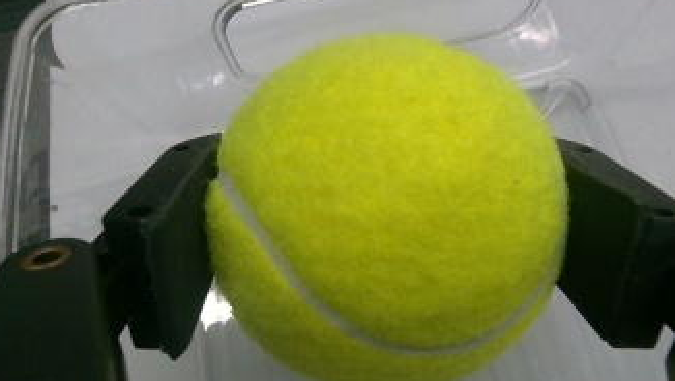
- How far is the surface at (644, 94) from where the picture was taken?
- 159 mm
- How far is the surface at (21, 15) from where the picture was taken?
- 1108 mm
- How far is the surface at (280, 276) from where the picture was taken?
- 78 mm
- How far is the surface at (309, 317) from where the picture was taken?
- 78 mm
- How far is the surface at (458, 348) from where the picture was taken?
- 78 mm
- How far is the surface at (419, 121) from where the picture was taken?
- 74 mm
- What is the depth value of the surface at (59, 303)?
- 64 mm
